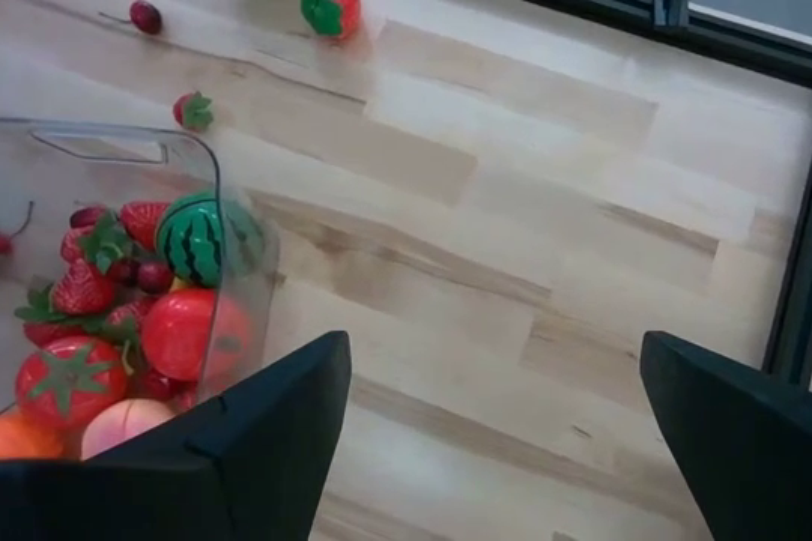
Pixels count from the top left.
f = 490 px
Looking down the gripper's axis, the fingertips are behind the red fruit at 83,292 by 0.19 meters.
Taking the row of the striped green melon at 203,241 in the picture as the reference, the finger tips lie below it.
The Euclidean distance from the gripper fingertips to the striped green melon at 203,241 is 0.25 meters.
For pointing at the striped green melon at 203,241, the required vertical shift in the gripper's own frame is down.
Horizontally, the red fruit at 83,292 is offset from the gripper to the left.
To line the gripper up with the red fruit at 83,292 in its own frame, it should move 0.26 meters to the left and 0.07 meters down.
